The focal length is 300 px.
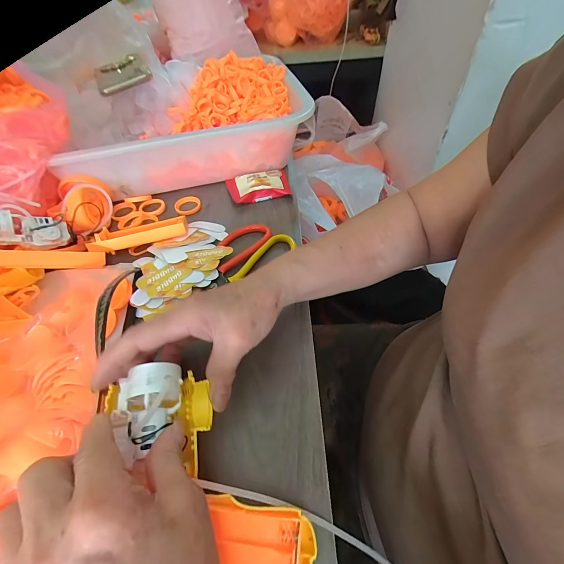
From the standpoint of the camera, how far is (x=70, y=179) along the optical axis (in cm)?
37.5

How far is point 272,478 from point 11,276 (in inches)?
12.05

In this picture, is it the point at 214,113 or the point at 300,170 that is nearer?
the point at 214,113

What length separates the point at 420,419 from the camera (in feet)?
0.753

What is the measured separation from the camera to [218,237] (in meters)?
0.369

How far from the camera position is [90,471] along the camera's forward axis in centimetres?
13.5

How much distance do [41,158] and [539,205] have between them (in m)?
0.454

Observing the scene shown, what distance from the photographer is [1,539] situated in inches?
4.99

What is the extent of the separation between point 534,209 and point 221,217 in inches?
12.72

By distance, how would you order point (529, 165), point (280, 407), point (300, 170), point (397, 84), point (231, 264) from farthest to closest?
point (397, 84) → point (300, 170) → point (231, 264) → point (280, 407) → point (529, 165)

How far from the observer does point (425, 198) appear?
27.8cm

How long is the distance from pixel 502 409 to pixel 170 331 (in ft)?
0.637

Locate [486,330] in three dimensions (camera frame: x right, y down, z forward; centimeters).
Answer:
(11.1, 2.6, 16.2)

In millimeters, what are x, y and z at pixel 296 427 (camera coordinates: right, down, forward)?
(11, 112, 232)

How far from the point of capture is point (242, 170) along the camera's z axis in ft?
1.427

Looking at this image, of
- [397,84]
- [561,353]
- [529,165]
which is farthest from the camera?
[397,84]

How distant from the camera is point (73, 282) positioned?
304 millimetres

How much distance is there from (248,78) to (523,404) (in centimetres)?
50.2

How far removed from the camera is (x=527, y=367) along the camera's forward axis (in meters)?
0.142

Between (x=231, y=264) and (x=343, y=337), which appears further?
(x=343, y=337)

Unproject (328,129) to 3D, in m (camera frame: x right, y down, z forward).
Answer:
(0.139, -0.451, 0.886)

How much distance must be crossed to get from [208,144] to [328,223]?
0.887 feet

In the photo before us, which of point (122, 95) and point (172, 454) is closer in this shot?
point (172, 454)
